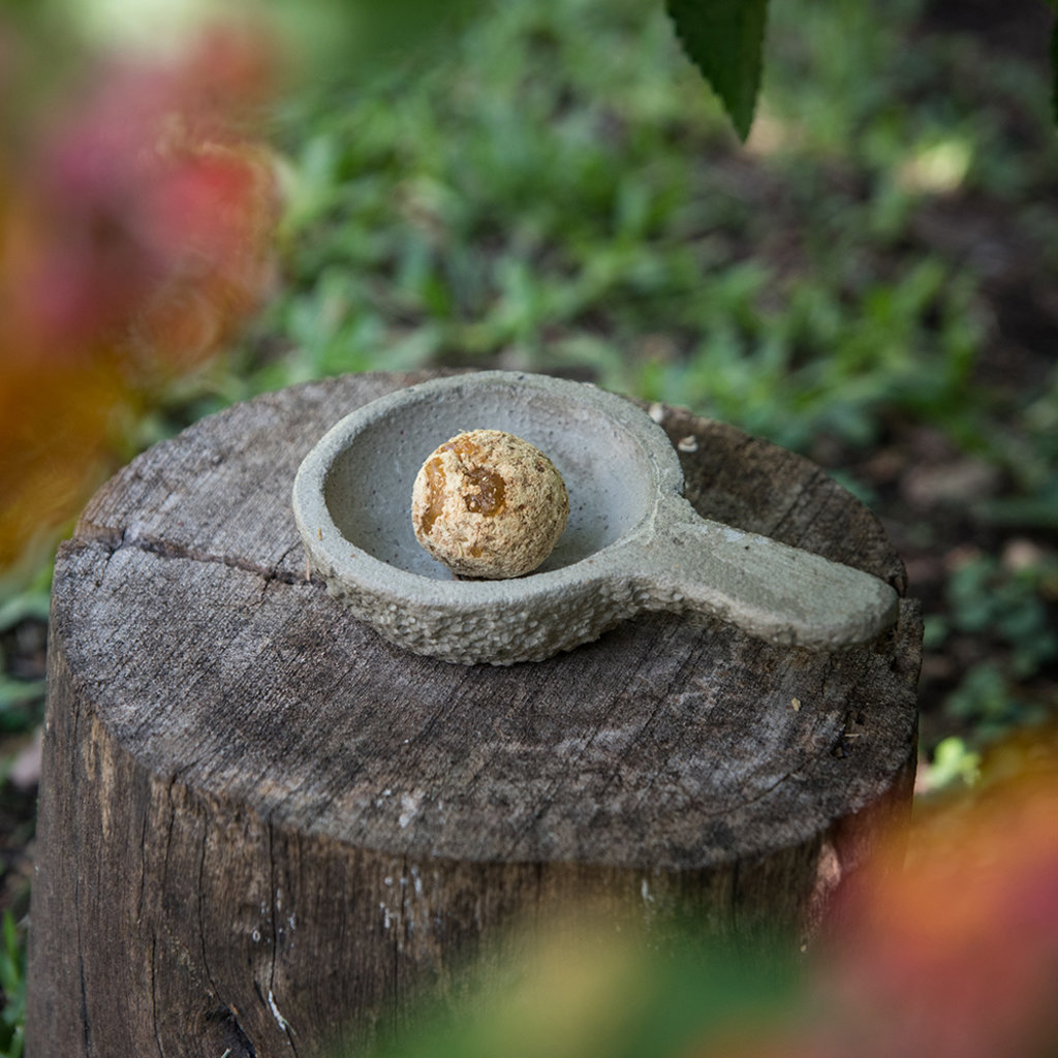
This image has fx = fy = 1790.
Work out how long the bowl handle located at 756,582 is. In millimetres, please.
I'd put the bowl handle located at 756,582 at 63 mm.

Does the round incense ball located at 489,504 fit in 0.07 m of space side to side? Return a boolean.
True

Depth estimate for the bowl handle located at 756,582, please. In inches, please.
Depth: 16.5 in.

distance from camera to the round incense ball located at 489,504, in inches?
I'd estimate 17.4 in.

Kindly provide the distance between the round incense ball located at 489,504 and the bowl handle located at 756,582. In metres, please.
Approximately 0.070 m.

